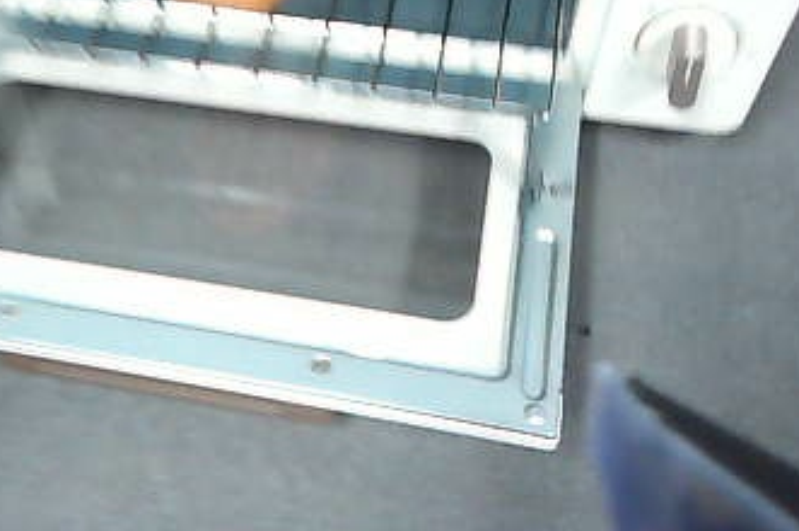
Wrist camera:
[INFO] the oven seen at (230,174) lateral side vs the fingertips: left
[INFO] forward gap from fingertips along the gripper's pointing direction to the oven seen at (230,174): 34.5 centimeters
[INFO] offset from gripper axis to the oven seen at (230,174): left: 1.8 centimeters, down: 10.3 centimeters
